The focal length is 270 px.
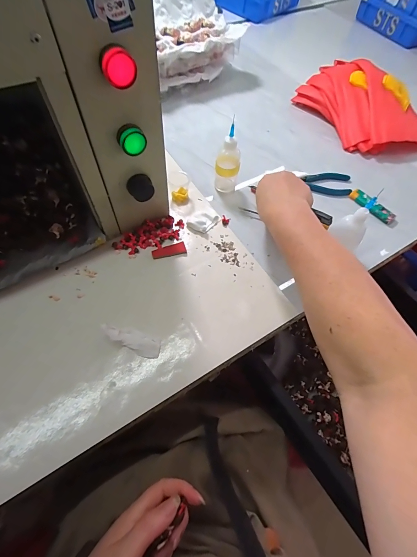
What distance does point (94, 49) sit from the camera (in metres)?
0.22

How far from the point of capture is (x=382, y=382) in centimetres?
18.3

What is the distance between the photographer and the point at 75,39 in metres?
0.21

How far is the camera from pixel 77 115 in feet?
0.83

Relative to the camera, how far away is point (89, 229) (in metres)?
0.38

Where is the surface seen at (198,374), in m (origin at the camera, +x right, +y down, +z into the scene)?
(-0.011, 0.113, 0.318)

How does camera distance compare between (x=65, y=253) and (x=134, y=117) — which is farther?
(x=65, y=253)

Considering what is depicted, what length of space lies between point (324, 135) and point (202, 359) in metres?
0.51

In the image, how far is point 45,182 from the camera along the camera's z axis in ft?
1.25

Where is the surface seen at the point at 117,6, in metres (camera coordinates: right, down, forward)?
(-0.070, -0.208, 0.208)

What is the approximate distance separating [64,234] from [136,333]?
0.563 ft

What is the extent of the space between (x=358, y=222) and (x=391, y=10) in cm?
83.1

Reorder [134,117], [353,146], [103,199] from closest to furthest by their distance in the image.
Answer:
[134,117] → [103,199] → [353,146]

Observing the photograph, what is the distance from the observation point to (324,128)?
0.56 metres

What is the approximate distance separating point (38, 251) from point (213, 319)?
0.827 feet

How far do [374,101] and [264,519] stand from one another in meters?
0.72

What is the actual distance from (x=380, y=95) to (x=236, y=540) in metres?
0.75

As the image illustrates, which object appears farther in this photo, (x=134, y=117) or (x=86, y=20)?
(x=134, y=117)

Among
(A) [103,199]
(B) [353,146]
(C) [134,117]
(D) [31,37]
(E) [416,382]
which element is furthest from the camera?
(B) [353,146]

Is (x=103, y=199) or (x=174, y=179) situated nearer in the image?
(x=103, y=199)

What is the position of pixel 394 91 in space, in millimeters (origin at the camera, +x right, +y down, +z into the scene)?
(364, -366, 529)

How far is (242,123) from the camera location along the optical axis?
551mm

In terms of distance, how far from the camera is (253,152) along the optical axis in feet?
1.68
